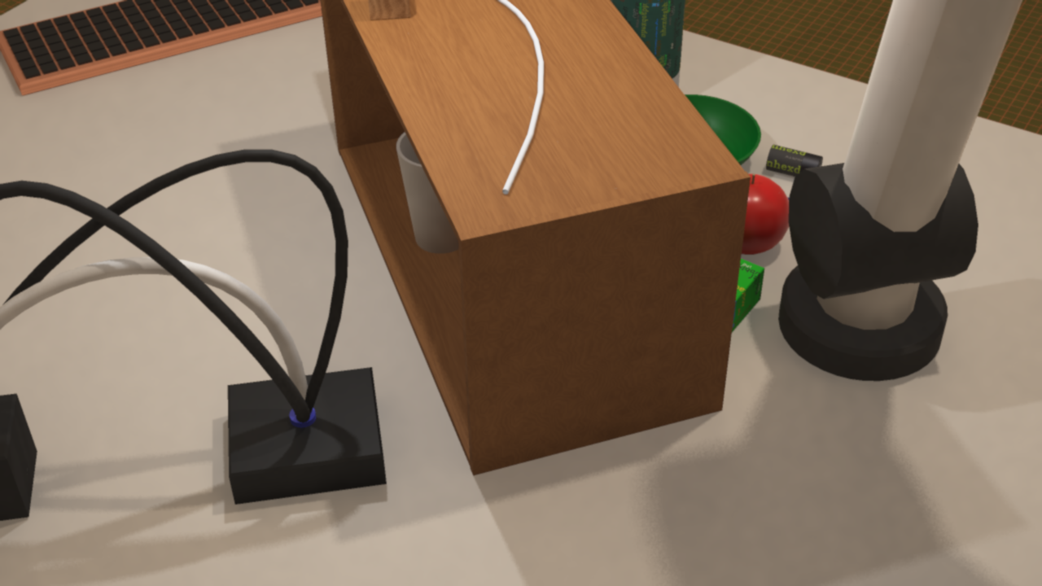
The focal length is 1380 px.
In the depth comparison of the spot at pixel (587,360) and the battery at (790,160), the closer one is the spot at pixel (587,360).
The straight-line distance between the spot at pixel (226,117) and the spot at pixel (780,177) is 0.6 m.
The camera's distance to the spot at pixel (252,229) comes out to 1.3 m.
